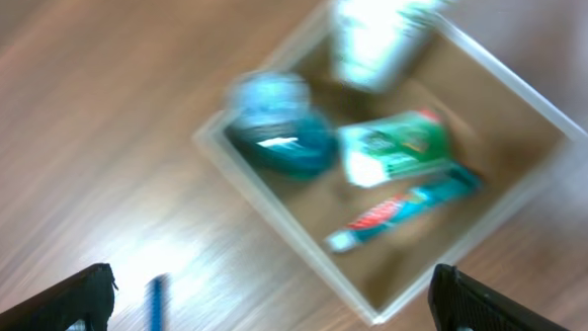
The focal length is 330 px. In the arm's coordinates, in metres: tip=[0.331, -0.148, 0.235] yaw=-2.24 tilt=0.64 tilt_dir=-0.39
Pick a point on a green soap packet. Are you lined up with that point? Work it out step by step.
Green soap packet: pixel (396, 147)
Spot straight below the gripper: (320, 233)
Gap right in the image ≈ 0.074 m
Gap up in the image ≈ 0.081 m
Image right, in the arm's axes = (cos(yaw), sin(yaw)) = (cos(-2.24), sin(-2.24)) = (-0.620, -0.784)
Image up, in the arm's axes = (-sin(yaw), cos(yaw)) = (0.784, -0.620)
Move = gap right × image right + gap up × image up = 0.074 × (-0.620, -0.784) + 0.081 × (0.784, -0.620) = (0.018, -0.108) m
Target = tip + move = (0.331, -0.148) + (0.018, -0.108) = (0.349, -0.256) m
Distance to move = √(0.018² + (-0.108)²) = 0.109 m
Lined up (within 0.02 m)? 0.109 ≥ 0.02, so no
